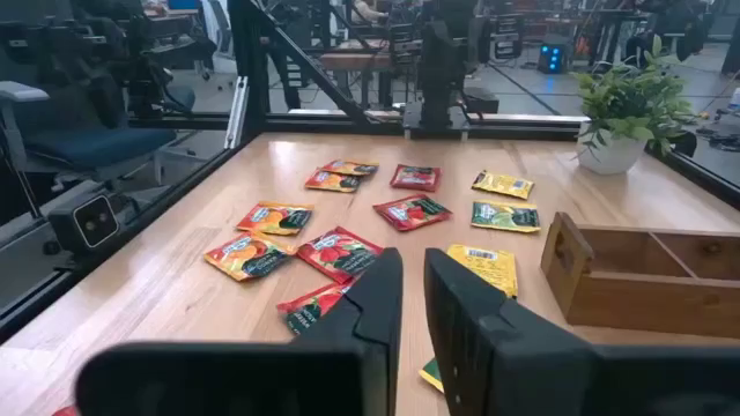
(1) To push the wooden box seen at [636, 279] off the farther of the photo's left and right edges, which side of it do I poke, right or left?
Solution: right
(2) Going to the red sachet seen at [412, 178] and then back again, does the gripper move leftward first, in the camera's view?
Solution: no
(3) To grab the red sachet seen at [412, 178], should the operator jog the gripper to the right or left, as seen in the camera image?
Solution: right
